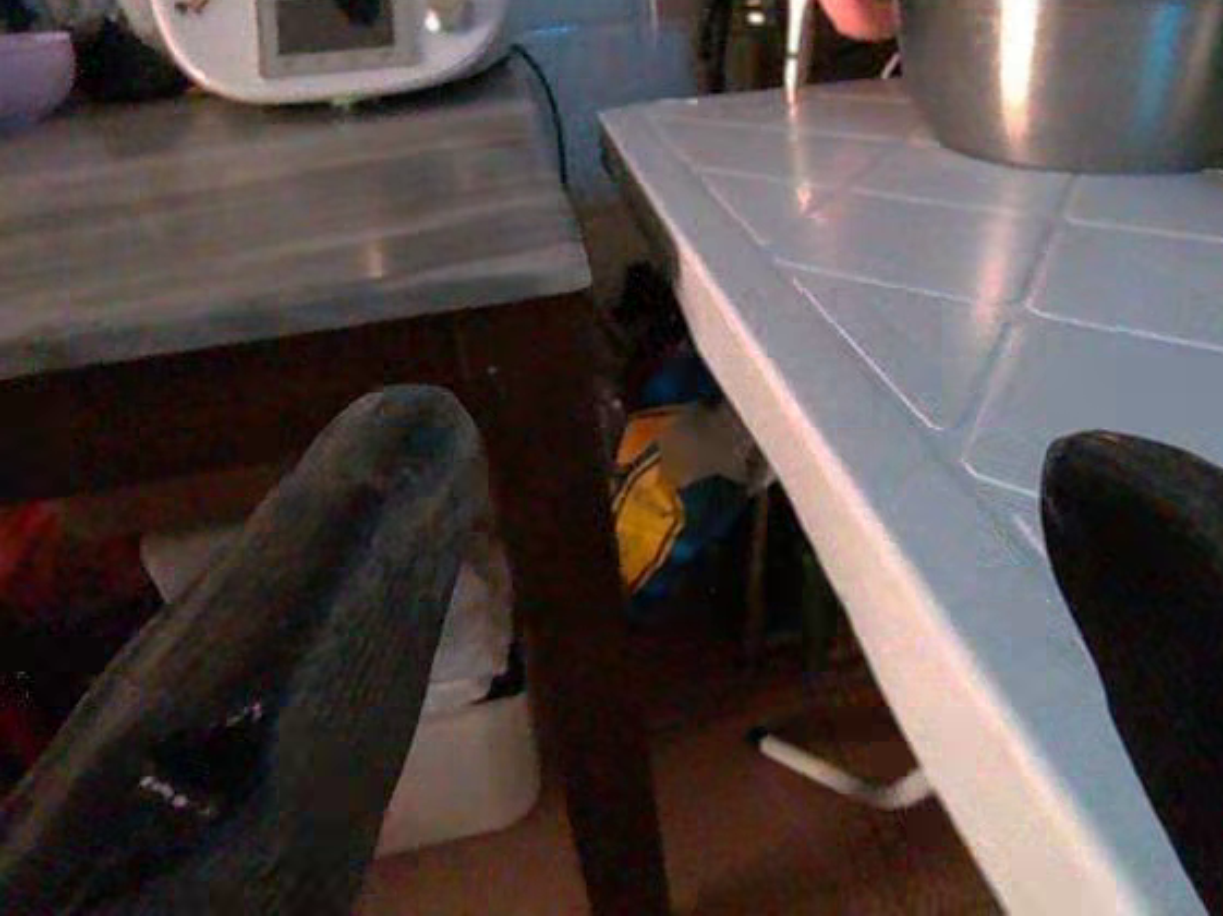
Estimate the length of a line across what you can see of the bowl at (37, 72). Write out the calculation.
Physical size ≈ 6.7 cm
Edges: (37, 33), (37, 121)
Apparent size = 121 - 33 = 88 px
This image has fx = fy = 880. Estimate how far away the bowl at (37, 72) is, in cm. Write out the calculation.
Depth = focal length · physical size / apparent size = 880 · 6.7 / 88 = 67.0 cm
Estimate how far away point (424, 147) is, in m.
0.54
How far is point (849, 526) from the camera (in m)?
0.21
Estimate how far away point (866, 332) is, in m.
0.29
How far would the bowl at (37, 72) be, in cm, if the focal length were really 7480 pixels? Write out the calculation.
Depth = focal length · physical size / apparent size = 7480 · 6.7 / 88 = 569.5 cm
